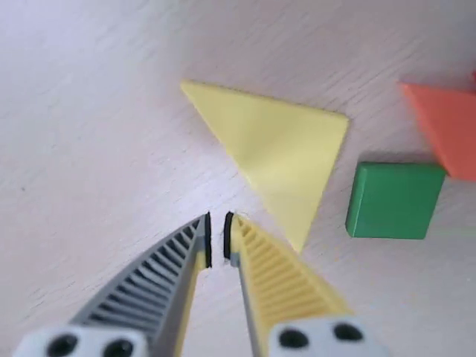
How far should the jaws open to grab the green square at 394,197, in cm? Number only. 3.5
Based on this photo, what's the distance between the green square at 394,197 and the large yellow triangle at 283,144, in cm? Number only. 5.2
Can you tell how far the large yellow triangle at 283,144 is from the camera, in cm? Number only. 14.2
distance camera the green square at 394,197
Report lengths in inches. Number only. 5.7
